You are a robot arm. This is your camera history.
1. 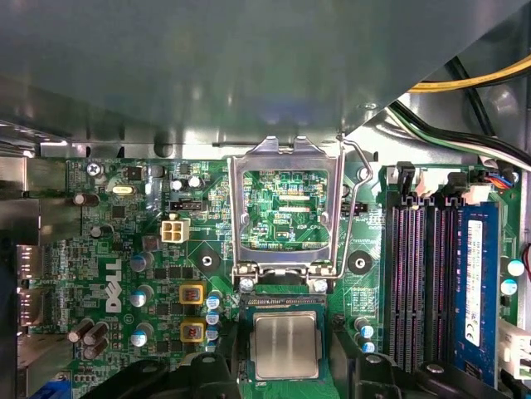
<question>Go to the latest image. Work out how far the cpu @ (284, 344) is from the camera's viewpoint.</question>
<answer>15.4cm</answer>
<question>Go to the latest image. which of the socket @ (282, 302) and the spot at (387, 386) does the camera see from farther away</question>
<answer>The socket @ (282, 302)</answer>
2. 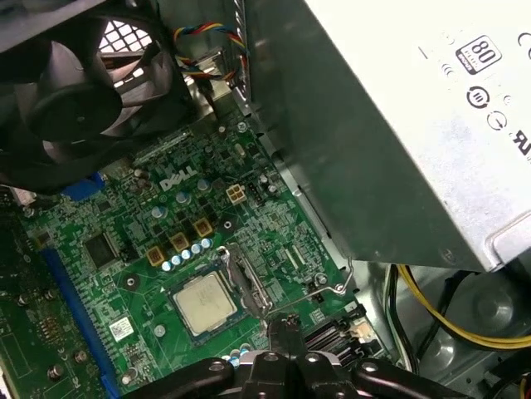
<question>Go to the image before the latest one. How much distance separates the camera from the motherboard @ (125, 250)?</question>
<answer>16.2cm</answer>
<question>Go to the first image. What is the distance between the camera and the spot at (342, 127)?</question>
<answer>12.3cm</answer>
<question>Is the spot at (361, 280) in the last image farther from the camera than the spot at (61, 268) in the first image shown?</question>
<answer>Yes</answer>
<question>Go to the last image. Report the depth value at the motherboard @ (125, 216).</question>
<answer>22.8cm</answer>
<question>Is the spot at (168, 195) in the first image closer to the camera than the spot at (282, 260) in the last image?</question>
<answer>Yes</answer>
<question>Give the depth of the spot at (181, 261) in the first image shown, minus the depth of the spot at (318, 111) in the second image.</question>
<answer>2.9cm</answer>
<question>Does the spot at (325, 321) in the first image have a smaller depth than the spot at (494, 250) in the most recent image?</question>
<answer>No</answer>
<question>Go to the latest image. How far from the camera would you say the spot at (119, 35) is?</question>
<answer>15.4cm</answer>
